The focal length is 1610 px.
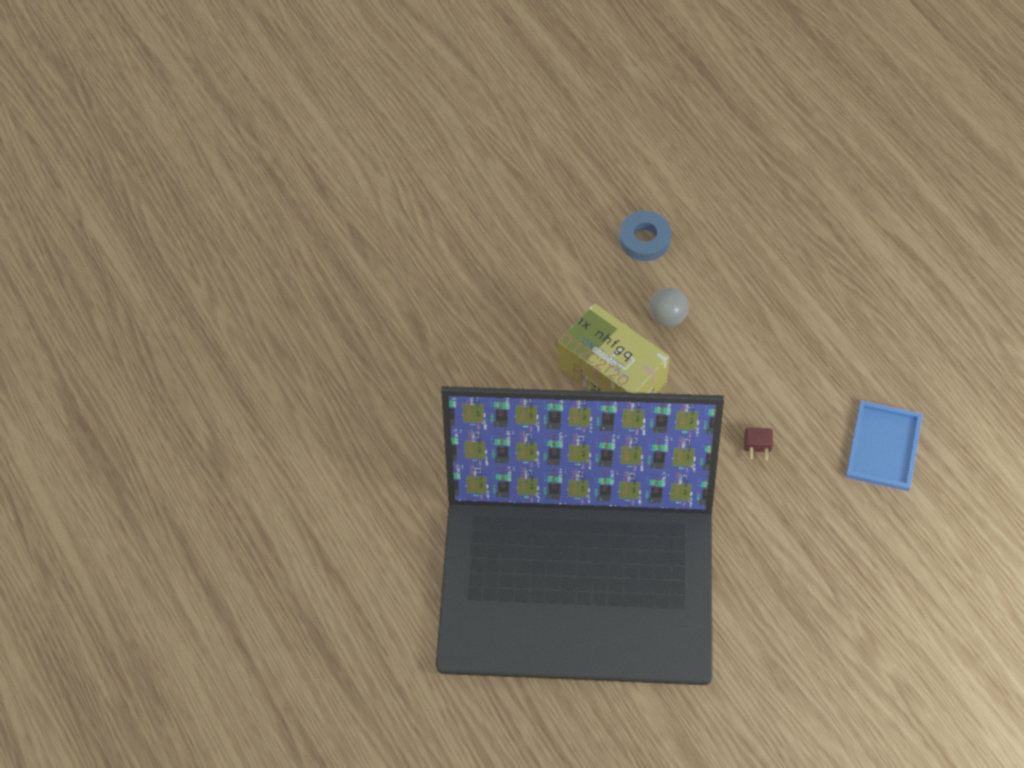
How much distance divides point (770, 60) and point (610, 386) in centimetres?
62.3

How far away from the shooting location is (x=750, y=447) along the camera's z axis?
205.1cm

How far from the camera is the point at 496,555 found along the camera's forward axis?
1993 millimetres

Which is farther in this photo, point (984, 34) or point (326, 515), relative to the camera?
point (984, 34)

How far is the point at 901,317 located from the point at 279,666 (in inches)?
36.62

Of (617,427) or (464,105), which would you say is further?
(464,105)

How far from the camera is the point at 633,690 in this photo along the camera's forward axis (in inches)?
75.52

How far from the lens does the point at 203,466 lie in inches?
81.87

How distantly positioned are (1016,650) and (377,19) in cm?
128.5

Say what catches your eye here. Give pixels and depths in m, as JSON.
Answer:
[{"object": "plug", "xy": [758, 441], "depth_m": 2.043}, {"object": "laptop", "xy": [579, 534], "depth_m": 2.004}]

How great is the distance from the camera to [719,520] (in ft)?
6.62

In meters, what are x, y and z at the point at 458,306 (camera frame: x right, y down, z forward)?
(-0.072, -0.105, 2.182)

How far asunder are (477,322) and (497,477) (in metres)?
0.27

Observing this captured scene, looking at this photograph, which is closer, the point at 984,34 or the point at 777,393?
the point at 777,393

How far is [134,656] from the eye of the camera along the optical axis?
1959mm

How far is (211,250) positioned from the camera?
7.346 feet

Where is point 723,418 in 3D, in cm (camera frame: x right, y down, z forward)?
(27.4, 4.5, 208.7)

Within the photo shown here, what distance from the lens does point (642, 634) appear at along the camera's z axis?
1.94 m
